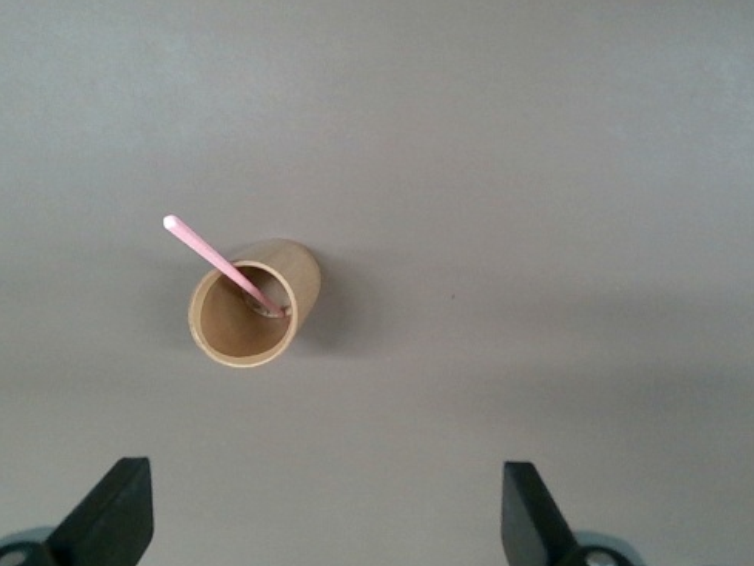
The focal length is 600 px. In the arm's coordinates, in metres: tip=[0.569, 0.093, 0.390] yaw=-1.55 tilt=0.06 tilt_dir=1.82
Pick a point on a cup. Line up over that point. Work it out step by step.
Cup: at (233, 329)
Spot straight below the gripper: (382, 267)
Gap right in the picture: about -0.121 m
Gap up in the picture: about -0.040 m
Picture right, in the arm's axes = (cos(yaw), sin(yaw)) = (cos(-1.55), sin(-1.55)) = (0.021, -1.000)
Picture up, in the arm's axes = (-sin(yaw), cos(yaw)) = (1.000, 0.021)
Move = gap right * picture right + gap up * picture up = -0.121 * (0.021, -1.000) + (-0.040) * (1.000, 0.021) = (-0.043, 0.120) m
New position = tip + move = (0.569, 0.093) + (-0.043, 0.120) = (0.526, 0.213) m
Length of the move = sqrt((-0.043)^2 + 0.120^2) = 0.127 m
Lined up already (within 0.02 m)? 0.127 >= 0.02, so no
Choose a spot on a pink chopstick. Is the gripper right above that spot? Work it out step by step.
Pink chopstick: at (202, 247)
Spot straight below the gripper: (382, 267)
Gap right in the picture: about -0.104 m
Gap up in the picture: about 0.040 m
Picture right, in the arm's axes = (cos(yaw), sin(yaw)) = (cos(-1.55), sin(-1.55)) = (0.021, -1.000)
Picture up, in the arm's axes = (-sin(yaw), cos(yaw)) = (1.000, 0.021)
Move = gap right * picture right + gap up * picture up = -0.104 * (0.021, -1.000) + 0.040 * (1.000, 0.021) = (0.038, 0.105) m
New position = tip + move = (0.569, 0.093) + (0.038, 0.105) = (0.607, 0.198) m
Length of the move = sqrt(0.038^2 + 0.105^2) = 0.112 m
Lined up (within 0.02 m)? 0.112 >= 0.02, so no
